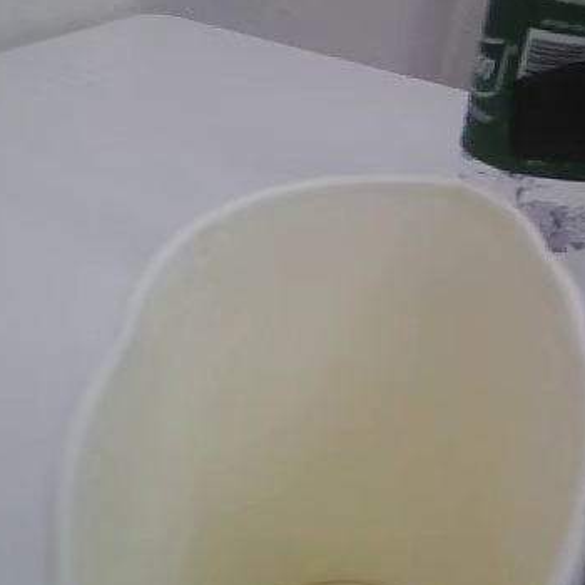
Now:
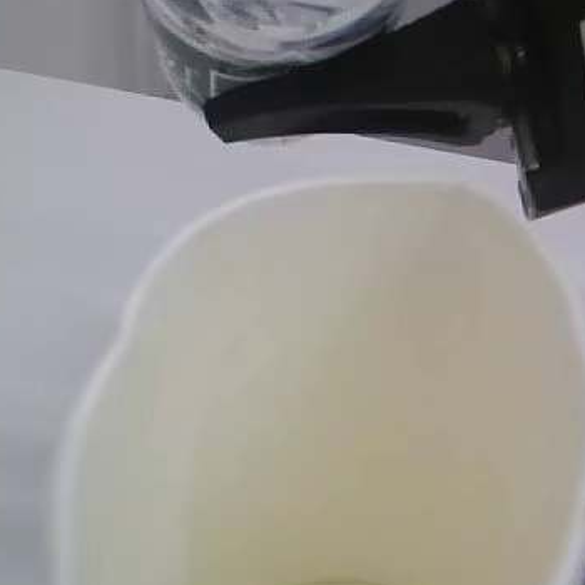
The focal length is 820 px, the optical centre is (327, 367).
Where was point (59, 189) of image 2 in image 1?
[428, 155]
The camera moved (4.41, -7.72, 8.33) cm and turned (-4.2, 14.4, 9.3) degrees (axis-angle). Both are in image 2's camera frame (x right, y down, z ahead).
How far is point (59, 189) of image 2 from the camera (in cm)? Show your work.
Same point in image 1: (428, 155)
Lens distortion: small
Corrected for the turn = (428, 155) rotated by (4.2, -14.4, -9.3) degrees = (180, 91)
Parallax in x = 180 - 59 = 121 px
Pixels from centre = 180 - 327 = -147 px
Depth = (focal length * move right - pixels from centre * move ahead) / parallax = (820 * 4.41 - (-147) * 8.33) / 121 = (3616.2 - (-1224.51)) / 121 = 4840.71 / 121 = 40.0 cm
